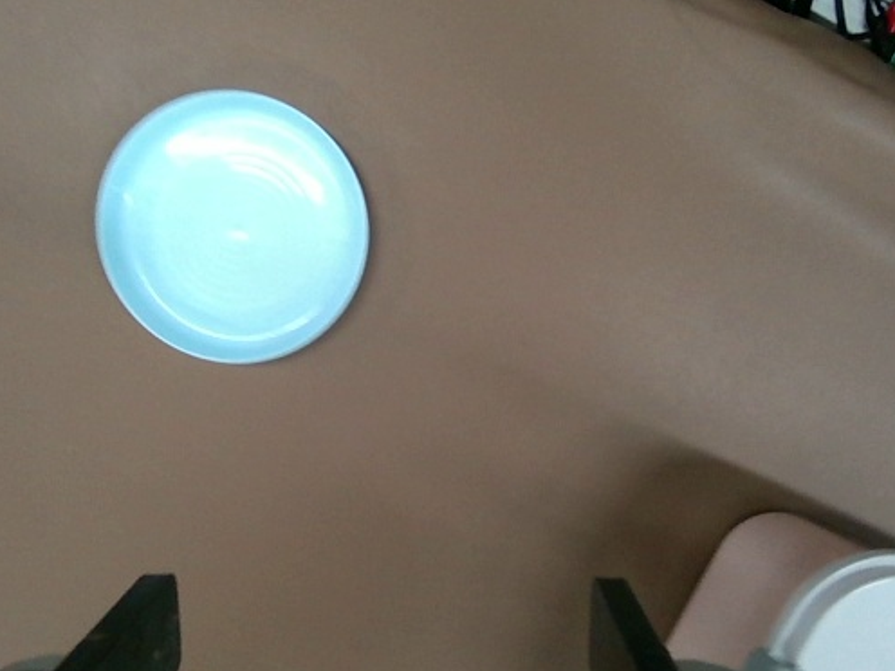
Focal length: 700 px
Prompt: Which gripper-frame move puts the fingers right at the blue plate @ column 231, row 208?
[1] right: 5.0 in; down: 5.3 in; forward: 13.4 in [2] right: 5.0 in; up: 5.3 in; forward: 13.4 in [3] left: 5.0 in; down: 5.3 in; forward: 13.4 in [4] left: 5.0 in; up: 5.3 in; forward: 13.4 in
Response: 4

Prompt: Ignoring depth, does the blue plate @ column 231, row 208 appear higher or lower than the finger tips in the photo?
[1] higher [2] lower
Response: 1

